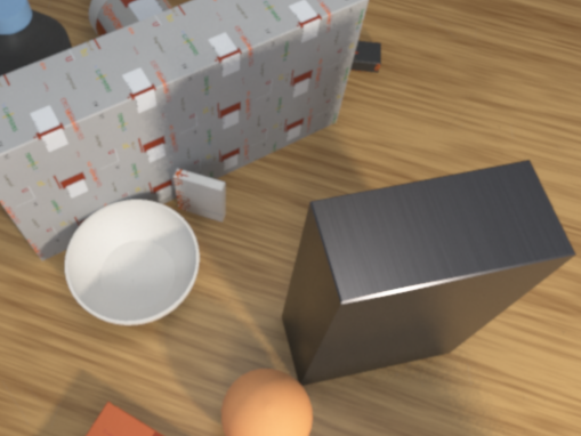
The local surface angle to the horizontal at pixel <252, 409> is 20 deg.
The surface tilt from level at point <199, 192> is 90 deg.
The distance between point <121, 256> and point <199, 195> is 7 cm.
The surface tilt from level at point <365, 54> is 0 deg.
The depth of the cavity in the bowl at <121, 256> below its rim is 3 cm.
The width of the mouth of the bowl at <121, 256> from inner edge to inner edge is 9 cm.
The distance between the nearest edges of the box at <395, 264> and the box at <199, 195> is 9 cm.
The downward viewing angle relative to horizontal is 63 deg.
